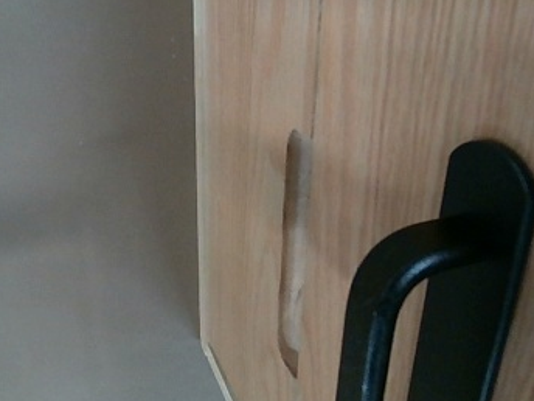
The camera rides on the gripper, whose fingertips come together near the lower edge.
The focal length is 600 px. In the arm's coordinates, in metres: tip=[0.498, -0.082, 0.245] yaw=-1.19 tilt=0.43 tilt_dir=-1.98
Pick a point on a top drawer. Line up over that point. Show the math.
Top drawer: at (469, 84)
Going straight down, the gripper lands at: (80, 118)
Gap right in the image ~ 0.076 m
Gap up in the image ~ 0.079 m
Image right, in the arm's axes = (cos(yaw), sin(yaw)) = (cos(-1.19), sin(-1.19)) = (0.372, -0.928)
Image up, in the arm's axes = (-sin(yaw), cos(yaw)) = (0.928, 0.372)
Move = gap right * image right + gap up * image up = 0.076 * (0.372, -0.928) + 0.079 * (0.928, 0.372) = (0.102, -0.041) m
Target = tip + move = (0.498, -0.082) + (0.102, -0.041) = (0.600, -0.123) m
Distance to move = sqrt(0.102**2 + (-0.041)**2) = 0.110 m
Lined up already (within 0.02 m)? 0.110 >= 0.02, so no
